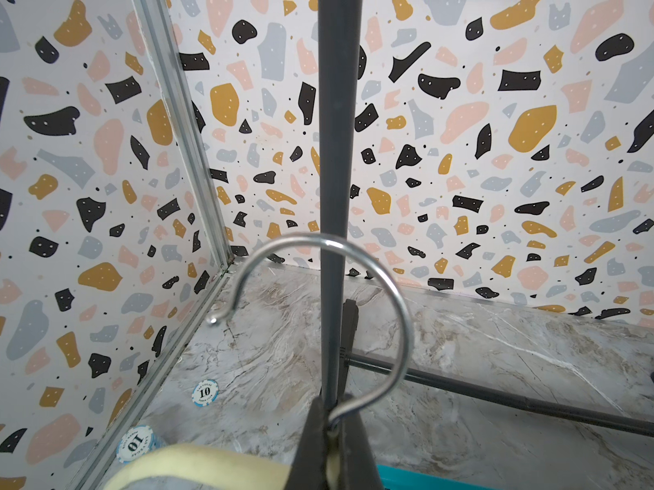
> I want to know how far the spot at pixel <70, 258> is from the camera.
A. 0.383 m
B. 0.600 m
A
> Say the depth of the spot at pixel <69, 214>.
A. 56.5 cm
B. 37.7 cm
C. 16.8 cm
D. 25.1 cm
B
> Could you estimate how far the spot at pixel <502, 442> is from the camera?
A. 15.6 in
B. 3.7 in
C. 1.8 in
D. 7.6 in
A
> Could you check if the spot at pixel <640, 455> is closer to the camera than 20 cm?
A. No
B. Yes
A
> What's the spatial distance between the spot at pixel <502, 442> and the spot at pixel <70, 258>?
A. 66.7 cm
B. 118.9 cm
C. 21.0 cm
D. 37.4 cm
A
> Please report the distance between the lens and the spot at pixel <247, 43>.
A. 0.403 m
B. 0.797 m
A
